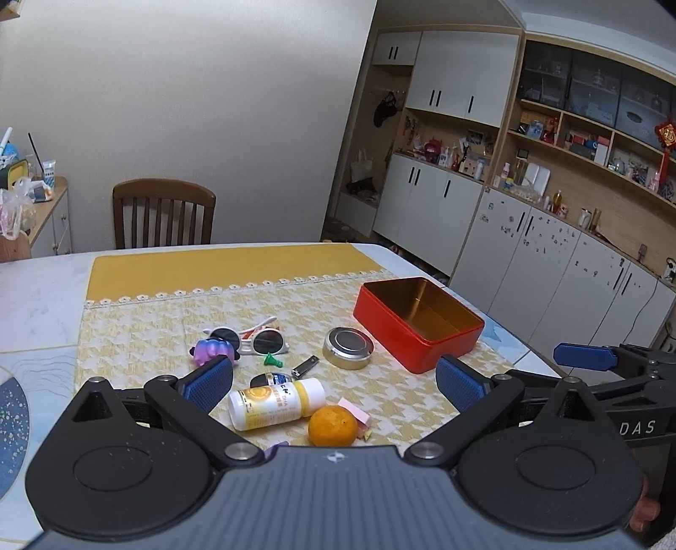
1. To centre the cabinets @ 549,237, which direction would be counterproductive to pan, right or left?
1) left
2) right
1
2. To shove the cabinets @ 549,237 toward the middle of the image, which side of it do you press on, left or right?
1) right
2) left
1
